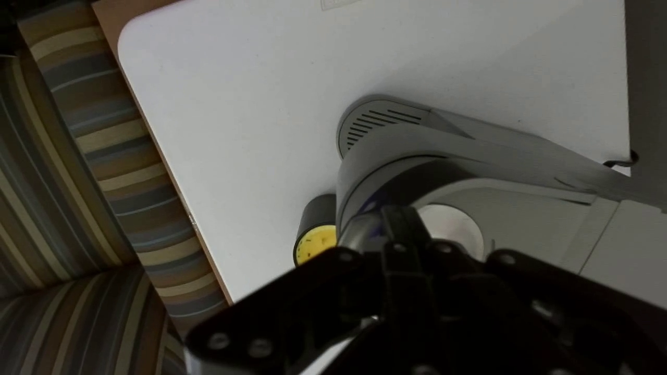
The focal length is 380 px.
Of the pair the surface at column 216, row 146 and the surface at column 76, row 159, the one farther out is the surface at column 76, row 159.
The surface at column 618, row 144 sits 52 centimetres from the camera.
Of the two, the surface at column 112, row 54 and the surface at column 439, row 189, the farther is the surface at column 112, row 54.
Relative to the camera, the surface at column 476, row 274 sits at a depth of 11 centimetres.
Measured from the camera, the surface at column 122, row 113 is 56 centimetres away.
